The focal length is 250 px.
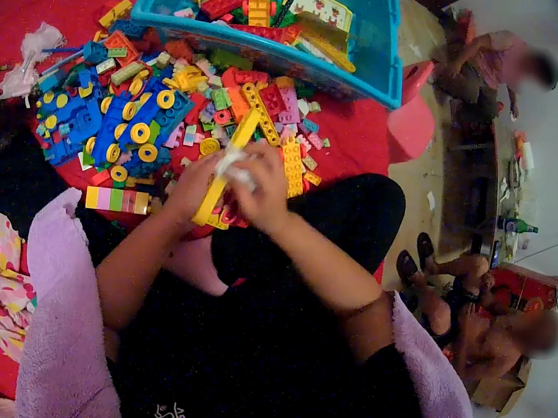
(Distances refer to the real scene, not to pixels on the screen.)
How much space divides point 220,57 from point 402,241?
152.8cm

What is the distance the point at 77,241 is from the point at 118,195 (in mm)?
91

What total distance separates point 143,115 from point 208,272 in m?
0.269

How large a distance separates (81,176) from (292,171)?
14.12 inches

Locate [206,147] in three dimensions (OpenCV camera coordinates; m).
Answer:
(-0.115, -0.101, 0.384)

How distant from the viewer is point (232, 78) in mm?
349

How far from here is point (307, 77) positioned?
0.378 m

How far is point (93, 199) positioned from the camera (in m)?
0.279

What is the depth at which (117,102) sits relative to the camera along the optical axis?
0.920 ft

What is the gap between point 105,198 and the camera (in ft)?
0.946

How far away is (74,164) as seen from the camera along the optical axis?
0.300 metres

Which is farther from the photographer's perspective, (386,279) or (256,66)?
(386,279)

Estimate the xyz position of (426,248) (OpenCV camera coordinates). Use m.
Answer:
(1.042, 0.263, 1.506)

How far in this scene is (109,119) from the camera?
0.280 m

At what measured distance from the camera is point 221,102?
0.352 meters

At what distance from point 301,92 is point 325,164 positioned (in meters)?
0.145

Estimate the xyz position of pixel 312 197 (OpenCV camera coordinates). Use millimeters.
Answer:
(63, -21, 464)

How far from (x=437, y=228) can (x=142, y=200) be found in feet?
5.991

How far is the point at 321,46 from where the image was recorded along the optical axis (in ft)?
1.361
